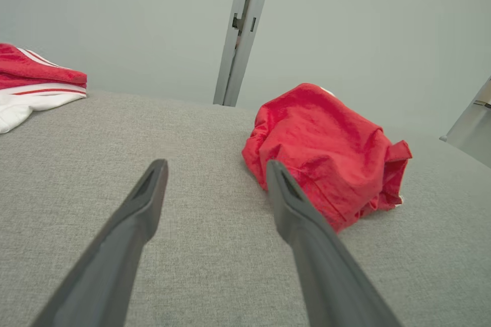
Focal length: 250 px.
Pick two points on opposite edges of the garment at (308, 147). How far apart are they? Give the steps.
True span ≈ 18.5 cm
Edges: (256, 117), (402, 202)
Apparent span = √((402 - 256)² + (202 - 117)²) = 169 px
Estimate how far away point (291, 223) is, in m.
0.08
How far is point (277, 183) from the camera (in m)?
0.09
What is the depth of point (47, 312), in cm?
5.1
